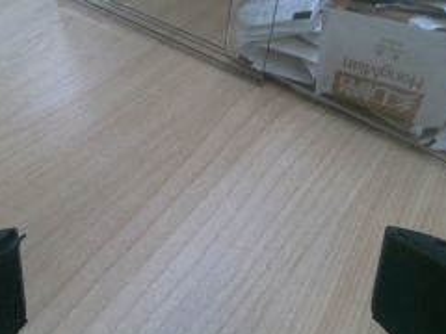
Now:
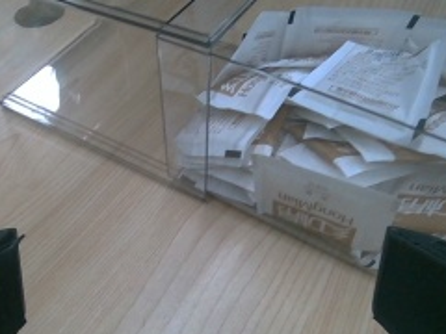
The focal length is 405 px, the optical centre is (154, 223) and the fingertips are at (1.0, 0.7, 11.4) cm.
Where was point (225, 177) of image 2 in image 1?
[288, 49]
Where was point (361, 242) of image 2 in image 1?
[425, 116]
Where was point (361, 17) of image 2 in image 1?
out of view
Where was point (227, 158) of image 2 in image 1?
[295, 21]
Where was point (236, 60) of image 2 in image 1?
out of view
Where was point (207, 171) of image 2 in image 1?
[269, 44]
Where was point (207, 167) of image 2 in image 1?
[270, 39]
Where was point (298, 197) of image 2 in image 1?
[365, 61]
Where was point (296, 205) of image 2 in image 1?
[361, 72]
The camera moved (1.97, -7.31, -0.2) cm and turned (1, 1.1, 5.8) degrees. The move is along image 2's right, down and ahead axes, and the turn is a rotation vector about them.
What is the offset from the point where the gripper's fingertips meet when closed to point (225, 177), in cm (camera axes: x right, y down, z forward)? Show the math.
In image 1: (288, 49)
Lens distortion: small
With the camera's turn undone = (288, 49) rotated by (-1, -1.1, -5.8) degrees = (261, 46)
Shift in y = 46 - 177 = -131 px
Pixels from centre = 46 - 223 = -177 px
Depth = (focal length * move down - pixels from centre * move ahead) / shift = (405 * (-7.31) - (-177) * (-0.2)) / (-131) = (-2960.55 - 35.4) / (-131) = -2995.95 / (-131) = 22.9 cm
Right of the camera = (x - centre x) * depth / focal length = (225 - 154) * 22.9 / 405 = 4.0 cm
Down from the camera = (y - centre y) * depth / focal length = (177 - 223) * 22.9 / 405 = -2.6 cm
Offset = (right, down, depth) - fingertips = (4.0, -2.6, 22.9) - (1.0, 0.7, 11.4) = (3.0, -3.3, 11.5) cm
Would the fingertips close on that exact spot? no
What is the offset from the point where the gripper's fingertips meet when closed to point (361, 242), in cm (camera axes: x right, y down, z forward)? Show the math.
In image 1: (425, 116)
Lens distortion: small
With the camera's turn undone = (425, 116) rotated by (-1, -1.1, -5.8) degrees = (401, 99)
Shift in y = 99 - 242 = -143 px
Pixels from centre = 99 - 223 = -124 px
Depth = (focal length * move down - pixels from centre * move ahead) / shift = (405 * (-7.31) - (-124) * (-0.2)) / (-143) = (-2960.55 - 24.8) / (-143) = -2985.35 / (-143) = 20.9 cm
Right of the camera = (x - centre x) * depth / focal length = (361 - 154) * 20.9 / 405 = 10.7 cm
Down from the camera = (y - centre y) * depth / focal length = (242 - 223) * 20.9 / 405 = 1.0 cm
Offset = (right, down, depth) - fingertips = (10.7, 1.0, 20.9) - (1.0, 0.7, 11.4) = (9.7, 0.3, 9.5) cm
Would the fingertips close on that exact spot? no
